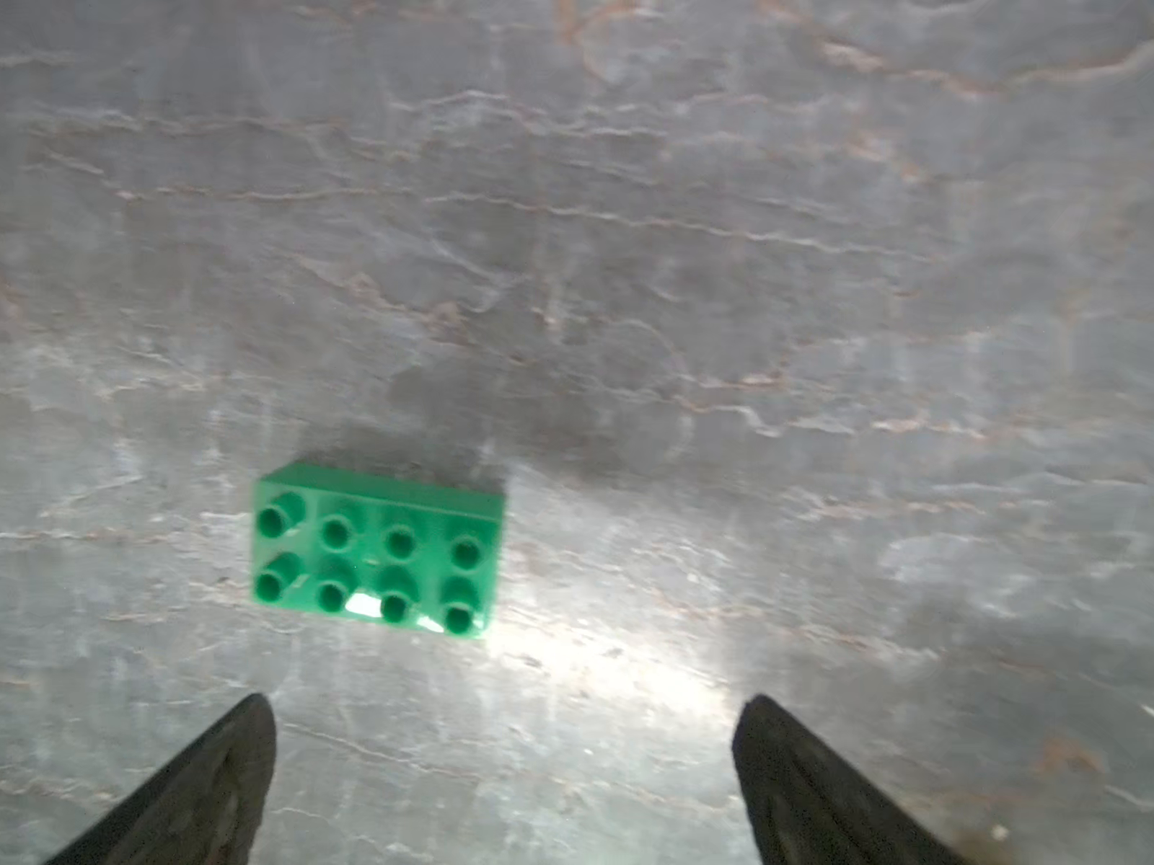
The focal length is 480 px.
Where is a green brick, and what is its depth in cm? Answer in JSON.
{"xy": [371, 548], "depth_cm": 12.1}
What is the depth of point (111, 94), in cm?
12.3
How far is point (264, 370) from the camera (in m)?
0.134
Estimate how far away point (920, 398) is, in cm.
12.5
